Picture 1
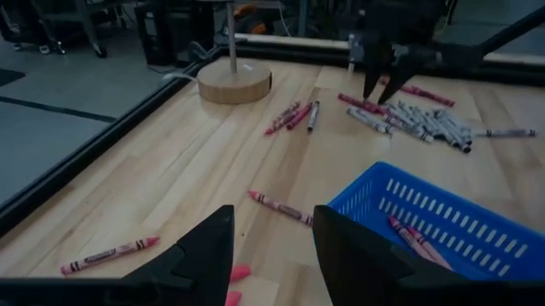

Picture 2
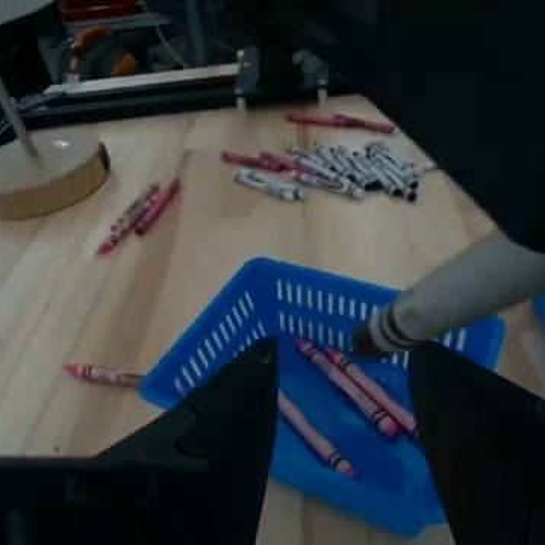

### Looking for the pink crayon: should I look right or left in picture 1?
left

